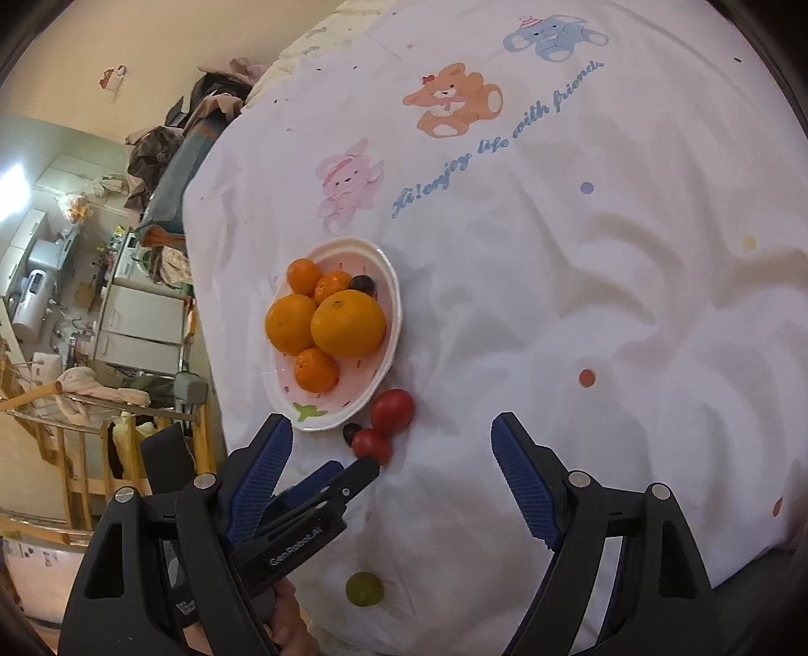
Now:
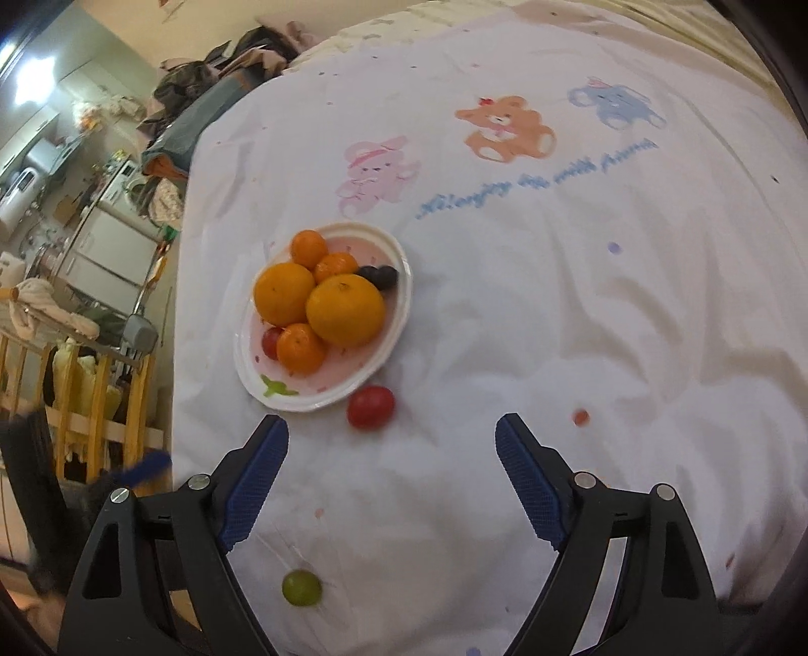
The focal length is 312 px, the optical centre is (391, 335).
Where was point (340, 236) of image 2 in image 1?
[329, 256]
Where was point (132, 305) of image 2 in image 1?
[176, 363]
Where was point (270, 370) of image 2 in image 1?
[300, 396]
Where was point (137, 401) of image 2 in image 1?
[203, 451]
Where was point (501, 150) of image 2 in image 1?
[454, 123]
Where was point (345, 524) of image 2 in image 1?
[391, 522]
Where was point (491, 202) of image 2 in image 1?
[455, 179]
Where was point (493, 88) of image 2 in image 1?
[431, 63]
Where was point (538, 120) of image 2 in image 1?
[481, 80]
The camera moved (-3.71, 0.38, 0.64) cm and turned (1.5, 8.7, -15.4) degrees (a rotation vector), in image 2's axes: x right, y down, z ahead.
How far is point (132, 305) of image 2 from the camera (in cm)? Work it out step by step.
Match in image 1: (176, 363)
Lens distortion: too large to triangulate
Depth by eye ≈ 181.2 cm
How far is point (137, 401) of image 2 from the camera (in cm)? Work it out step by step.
Match in image 1: (203, 451)
Lens distortion: too large to triangulate
Depth by eye ≈ 106.5 cm
